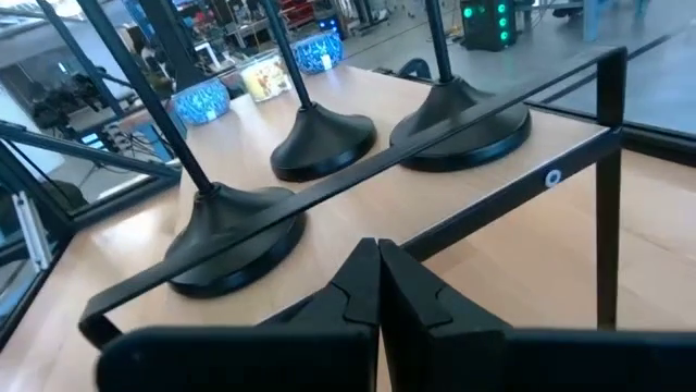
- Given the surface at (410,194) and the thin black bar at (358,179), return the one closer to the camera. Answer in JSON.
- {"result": "thin black bar at (358,179)"}
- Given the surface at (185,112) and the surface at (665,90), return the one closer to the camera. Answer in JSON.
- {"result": "surface at (185,112)"}
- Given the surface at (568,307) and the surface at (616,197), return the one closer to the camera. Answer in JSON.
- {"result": "surface at (616,197)"}
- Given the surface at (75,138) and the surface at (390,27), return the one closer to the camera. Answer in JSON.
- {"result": "surface at (75,138)"}
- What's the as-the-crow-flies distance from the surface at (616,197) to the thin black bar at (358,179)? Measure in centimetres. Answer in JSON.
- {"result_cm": 12.0}
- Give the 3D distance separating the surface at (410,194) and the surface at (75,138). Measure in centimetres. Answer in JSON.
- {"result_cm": 215.6}
